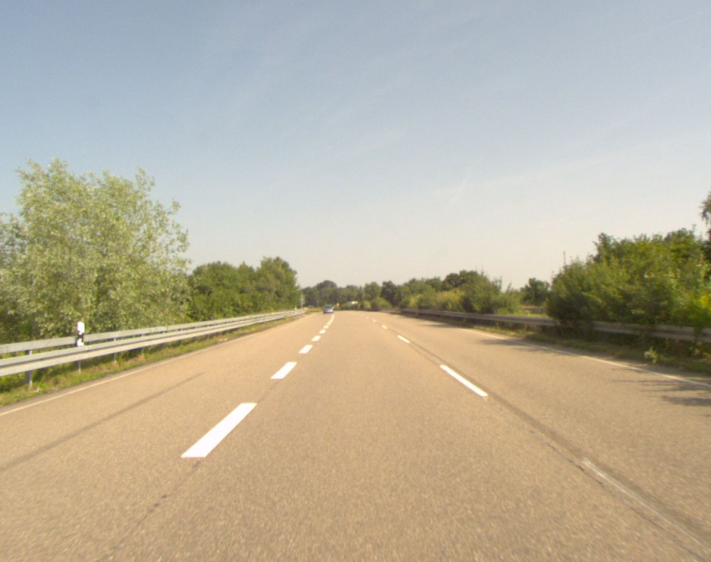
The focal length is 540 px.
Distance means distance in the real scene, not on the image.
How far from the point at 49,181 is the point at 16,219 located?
2.56 m

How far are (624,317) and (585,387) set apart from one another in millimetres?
5909

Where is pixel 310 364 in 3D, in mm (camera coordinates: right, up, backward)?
(-1259, -2325, -14771)

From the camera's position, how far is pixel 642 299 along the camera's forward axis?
14054mm

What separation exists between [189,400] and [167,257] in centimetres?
1302

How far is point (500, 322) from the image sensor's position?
2684 centimetres

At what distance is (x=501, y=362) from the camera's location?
13.6 meters

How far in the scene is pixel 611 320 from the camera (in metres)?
14.3

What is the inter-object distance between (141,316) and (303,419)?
13480 millimetres

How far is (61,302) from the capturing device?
17132 millimetres

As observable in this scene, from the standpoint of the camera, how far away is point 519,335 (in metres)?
21.6

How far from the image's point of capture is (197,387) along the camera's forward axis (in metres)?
11.2

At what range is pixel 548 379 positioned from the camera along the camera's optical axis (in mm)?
10657

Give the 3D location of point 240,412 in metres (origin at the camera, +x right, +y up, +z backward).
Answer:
(-1.83, -2.09, -8.39)

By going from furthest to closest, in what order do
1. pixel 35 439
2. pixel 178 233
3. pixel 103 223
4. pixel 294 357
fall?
pixel 178 233 → pixel 103 223 → pixel 294 357 → pixel 35 439

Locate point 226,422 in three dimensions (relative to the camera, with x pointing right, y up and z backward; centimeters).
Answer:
(-189, -207, -770)

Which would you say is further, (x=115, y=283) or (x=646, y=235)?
(x=646, y=235)

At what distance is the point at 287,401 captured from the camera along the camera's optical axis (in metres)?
9.22

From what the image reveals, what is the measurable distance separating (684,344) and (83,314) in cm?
1706

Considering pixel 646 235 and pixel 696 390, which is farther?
pixel 646 235

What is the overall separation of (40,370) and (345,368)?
6824 mm

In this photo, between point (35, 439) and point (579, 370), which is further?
point (579, 370)

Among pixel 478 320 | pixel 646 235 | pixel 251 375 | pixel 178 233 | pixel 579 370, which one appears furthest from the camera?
pixel 646 235
